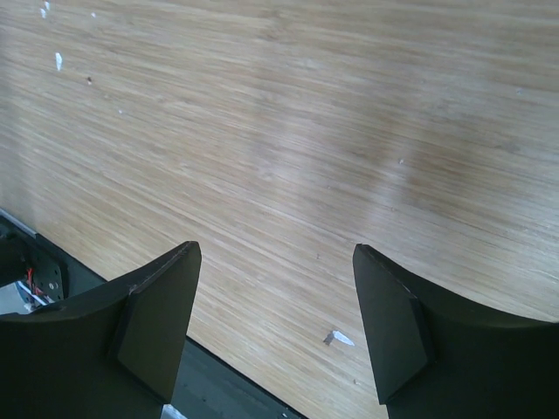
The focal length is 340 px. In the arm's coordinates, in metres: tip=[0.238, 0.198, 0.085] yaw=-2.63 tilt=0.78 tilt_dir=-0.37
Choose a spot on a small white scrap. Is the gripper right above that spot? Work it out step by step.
Small white scrap: pixel (336, 333)
Where the gripper would land: (340, 208)
Offset right in the image: about 0.002 m
Offset up in the image: about -0.092 m
Image right, in the arm's axes = (cos(yaw), sin(yaw)) = (cos(-2.63), sin(-2.63)) = (-0.872, -0.490)
Image up, in the arm's axes = (-sin(yaw), cos(yaw)) = (0.490, -0.872)
Move = offset right * image right + offset up * image up = 0.002 * (-0.872, -0.490) + (-0.092) * (0.490, -0.872) = (-0.047, 0.079) m
New position = tip + move = (0.238, 0.198) + (-0.047, 0.079) = (0.191, 0.277) m
Length of the move = sqrt((-0.047)^2 + 0.079^2) = 0.092 m
Lined up (within 0.02 m)? 0.092 >= 0.02, so no
